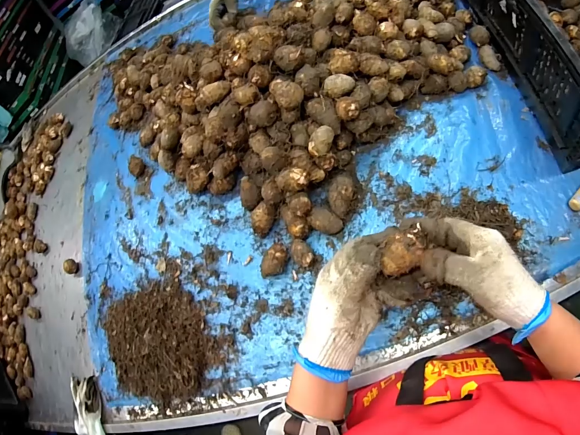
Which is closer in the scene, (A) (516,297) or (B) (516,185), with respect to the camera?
(A) (516,297)

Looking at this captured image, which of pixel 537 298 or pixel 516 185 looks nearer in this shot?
pixel 537 298

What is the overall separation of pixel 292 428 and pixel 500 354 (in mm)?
262

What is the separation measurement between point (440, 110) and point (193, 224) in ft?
1.667

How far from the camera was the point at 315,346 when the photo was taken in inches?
12.79

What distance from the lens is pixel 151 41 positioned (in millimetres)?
956

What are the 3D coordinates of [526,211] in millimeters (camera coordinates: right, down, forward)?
(369, -8, 449)

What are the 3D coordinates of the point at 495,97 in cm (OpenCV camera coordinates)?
(36.6, -22.9, 52.1)

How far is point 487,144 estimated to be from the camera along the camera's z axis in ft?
1.654

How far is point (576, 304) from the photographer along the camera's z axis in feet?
3.392

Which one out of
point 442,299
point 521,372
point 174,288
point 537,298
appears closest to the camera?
point 537,298

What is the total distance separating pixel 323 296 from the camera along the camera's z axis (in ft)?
1.070

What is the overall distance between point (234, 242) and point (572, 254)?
0.574m

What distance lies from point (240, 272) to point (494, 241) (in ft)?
1.386

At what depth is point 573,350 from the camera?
0.223 m

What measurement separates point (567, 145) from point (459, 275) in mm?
353

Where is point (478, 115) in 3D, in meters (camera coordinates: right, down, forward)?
(0.327, -0.187, 0.526)

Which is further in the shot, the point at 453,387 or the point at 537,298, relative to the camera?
the point at 453,387

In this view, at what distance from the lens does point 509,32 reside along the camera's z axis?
46.3cm

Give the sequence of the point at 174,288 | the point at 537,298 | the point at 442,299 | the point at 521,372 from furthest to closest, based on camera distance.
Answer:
1. the point at 174,288
2. the point at 442,299
3. the point at 521,372
4. the point at 537,298

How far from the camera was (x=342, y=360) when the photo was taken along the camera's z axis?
1.073 ft

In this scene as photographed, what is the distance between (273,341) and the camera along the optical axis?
0.536 metres

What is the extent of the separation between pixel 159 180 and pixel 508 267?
68.2 centimetres
